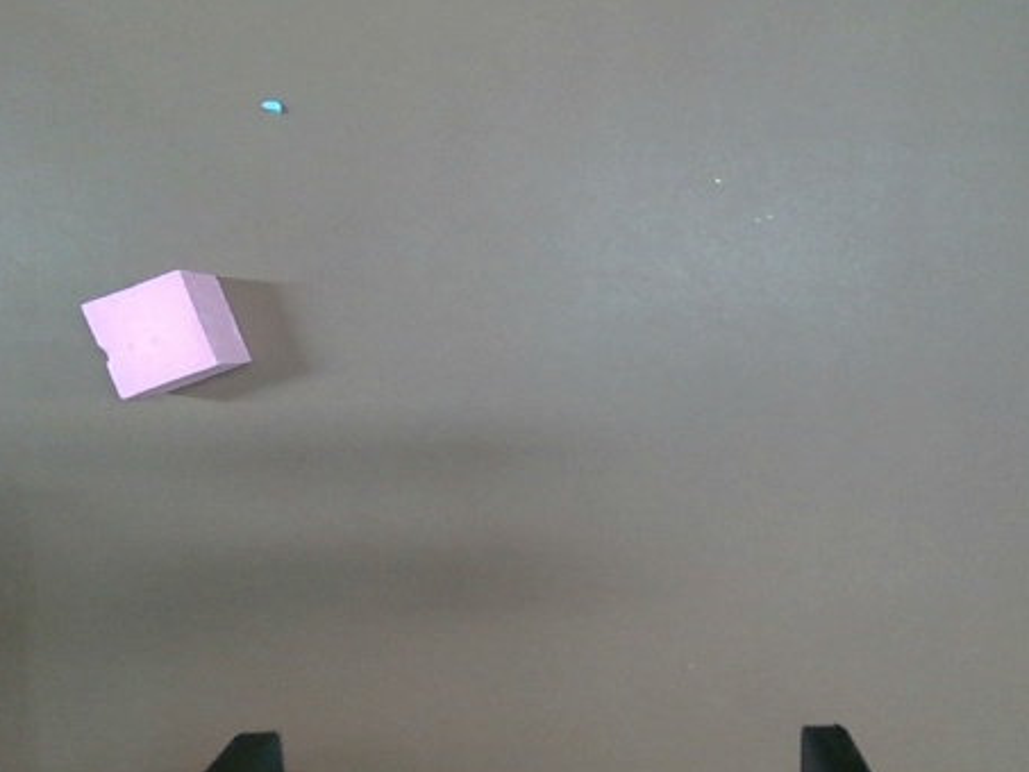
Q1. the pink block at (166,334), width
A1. 7.2 cm

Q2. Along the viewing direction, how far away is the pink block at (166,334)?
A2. 51.1 cm

